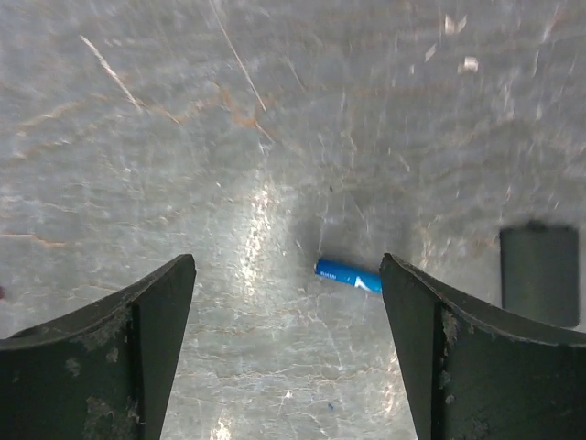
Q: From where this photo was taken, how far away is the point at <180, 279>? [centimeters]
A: 13.3
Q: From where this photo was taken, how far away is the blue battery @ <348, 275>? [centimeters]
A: 21.8
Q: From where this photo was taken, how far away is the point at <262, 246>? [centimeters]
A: 23.5
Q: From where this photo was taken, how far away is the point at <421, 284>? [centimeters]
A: 10.8
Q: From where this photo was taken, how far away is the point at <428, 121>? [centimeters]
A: 20.8
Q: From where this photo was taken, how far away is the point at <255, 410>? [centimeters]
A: 24.6
